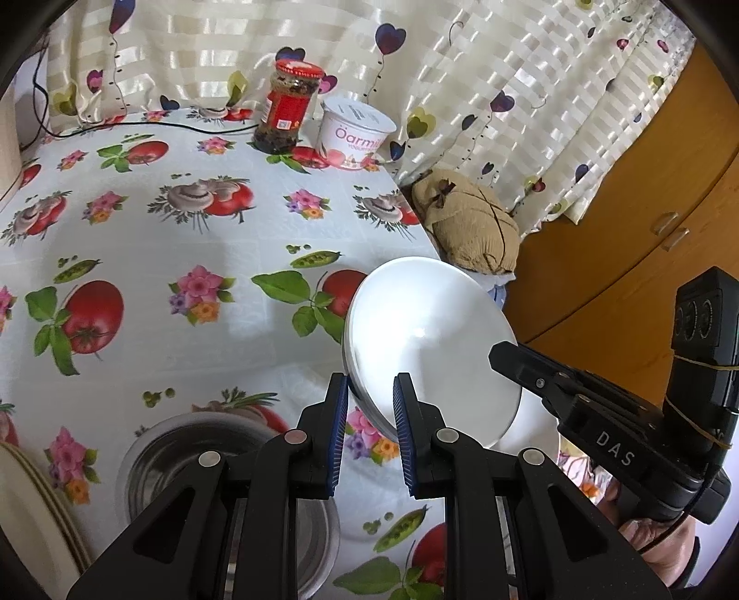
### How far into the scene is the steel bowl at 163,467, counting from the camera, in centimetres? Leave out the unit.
11.1

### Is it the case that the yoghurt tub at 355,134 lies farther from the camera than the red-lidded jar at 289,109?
yes

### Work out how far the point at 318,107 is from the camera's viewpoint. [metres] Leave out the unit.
0.422

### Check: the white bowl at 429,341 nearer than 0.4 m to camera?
yes

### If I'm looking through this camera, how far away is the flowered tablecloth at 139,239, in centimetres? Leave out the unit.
19.6

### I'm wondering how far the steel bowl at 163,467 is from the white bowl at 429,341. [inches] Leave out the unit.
7.2

